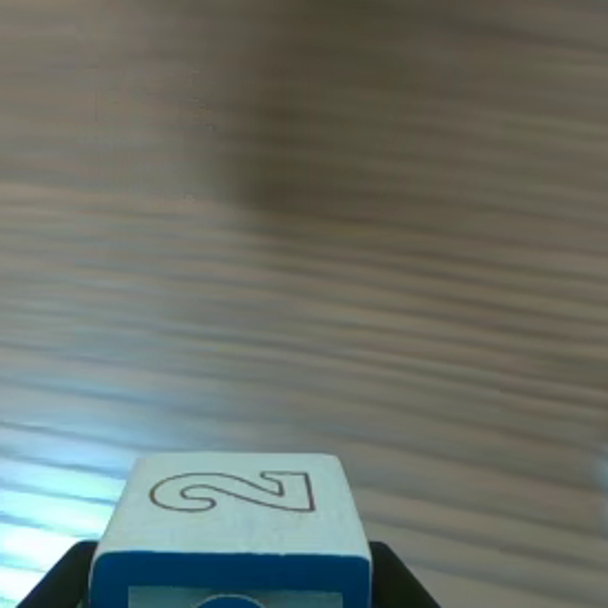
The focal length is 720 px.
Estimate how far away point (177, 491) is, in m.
0.09
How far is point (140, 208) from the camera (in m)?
0.20
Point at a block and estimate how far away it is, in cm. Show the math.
Position in the image: (233, 569)
Edge pixels: (91, 588), (370, 588)
Apparent size = 370 - 91 = 279 px
Actual size: about 2.9 cm
Depth = focal length * actual size / apparent size = 720 * 2.9 / 279 = 7.5 cm
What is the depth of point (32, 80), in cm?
19.2
